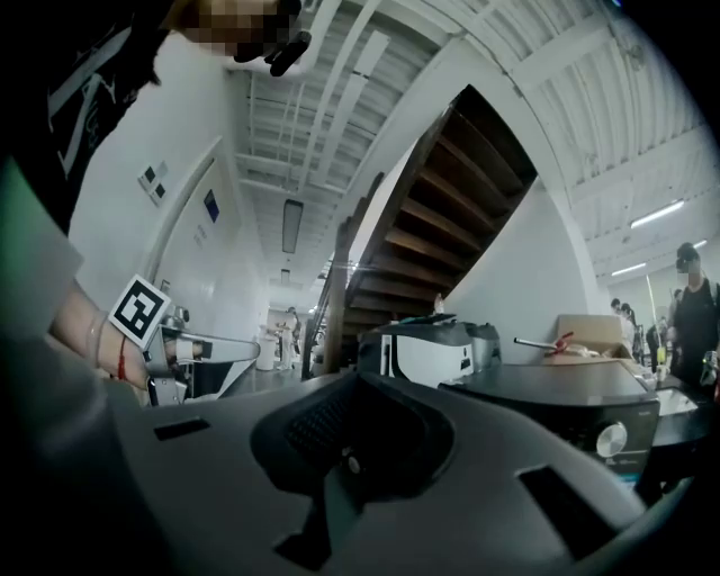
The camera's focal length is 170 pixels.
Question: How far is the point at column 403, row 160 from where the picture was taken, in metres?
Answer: The camera is 1.174 metres from the point at column 403, row 160.

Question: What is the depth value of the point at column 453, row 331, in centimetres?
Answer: It's 81.8 centimetres away.

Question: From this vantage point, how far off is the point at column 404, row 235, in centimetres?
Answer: Its depth is about 145.0 centimetres.

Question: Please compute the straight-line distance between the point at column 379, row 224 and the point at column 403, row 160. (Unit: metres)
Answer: Just about 0.578 metres.

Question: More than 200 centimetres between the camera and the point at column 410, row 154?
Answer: no

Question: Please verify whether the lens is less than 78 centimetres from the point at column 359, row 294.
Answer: no

